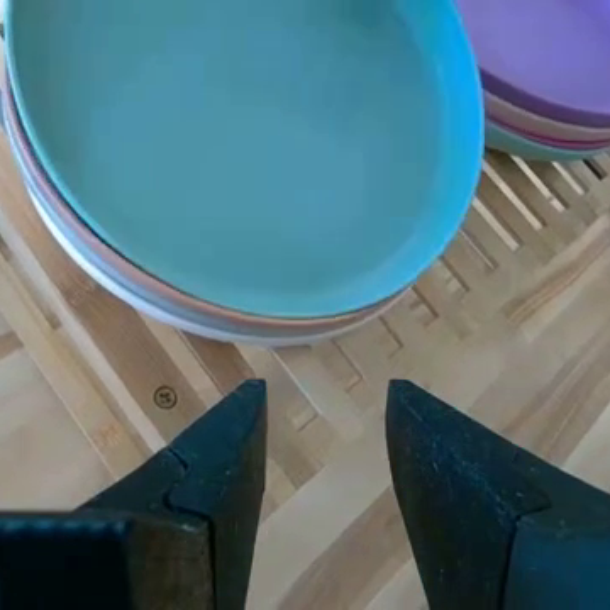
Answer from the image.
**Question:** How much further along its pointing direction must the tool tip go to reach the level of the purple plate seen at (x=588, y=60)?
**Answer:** In the pointing direction, the distance still to close between the jaws and the purple plate seen at (x=588, y=60) is 10.5 in.

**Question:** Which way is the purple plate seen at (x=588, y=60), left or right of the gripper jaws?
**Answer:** The purple plate seen at (x=588, y=60) is positioned to the gripper's right.

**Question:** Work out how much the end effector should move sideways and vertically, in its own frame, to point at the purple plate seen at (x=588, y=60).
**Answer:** To line the gripper up with the purple plate seen at (x=588, y=60) in its own frame, it should move 6.8 in right and 3.4 in up.

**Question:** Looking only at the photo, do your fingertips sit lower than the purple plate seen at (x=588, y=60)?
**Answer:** Yes.

